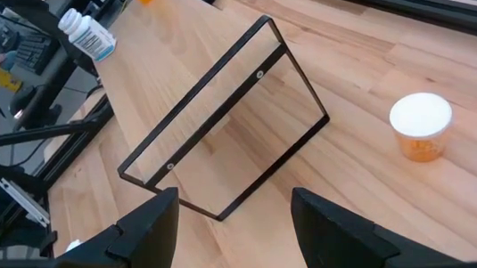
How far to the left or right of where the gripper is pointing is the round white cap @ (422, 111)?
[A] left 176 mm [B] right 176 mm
[B] right 176 mm
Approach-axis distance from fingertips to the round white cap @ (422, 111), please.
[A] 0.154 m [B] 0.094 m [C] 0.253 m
[A] 0.154 m
